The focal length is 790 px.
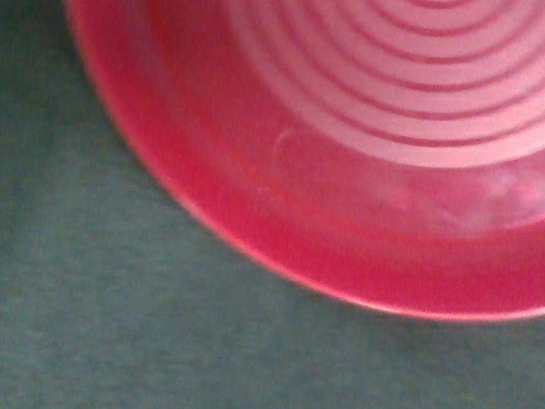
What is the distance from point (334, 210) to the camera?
20.1 centimetres

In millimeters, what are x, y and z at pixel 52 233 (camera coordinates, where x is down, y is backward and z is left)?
(7, -205, 57)

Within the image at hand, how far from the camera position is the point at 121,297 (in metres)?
0.206

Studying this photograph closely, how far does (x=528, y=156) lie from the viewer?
0.203 metres

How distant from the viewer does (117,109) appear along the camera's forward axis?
0.192 meters

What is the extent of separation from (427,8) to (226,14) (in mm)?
51

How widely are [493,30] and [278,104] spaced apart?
2.27 inches

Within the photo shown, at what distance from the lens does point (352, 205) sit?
0.202m

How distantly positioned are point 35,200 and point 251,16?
0.242ft

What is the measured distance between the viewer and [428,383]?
20.6 centimetres

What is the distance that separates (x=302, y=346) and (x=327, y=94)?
65 mm

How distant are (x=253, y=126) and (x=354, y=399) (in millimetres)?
75

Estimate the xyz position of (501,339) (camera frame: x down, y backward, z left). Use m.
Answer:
(0.035, -0.206, -0.059)

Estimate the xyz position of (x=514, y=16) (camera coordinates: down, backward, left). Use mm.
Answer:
(-48, -202, -61)

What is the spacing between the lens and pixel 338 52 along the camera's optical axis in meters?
0.202

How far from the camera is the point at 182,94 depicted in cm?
20.1

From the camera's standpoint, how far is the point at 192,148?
19.9 cm

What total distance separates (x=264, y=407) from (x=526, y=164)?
0.091 m
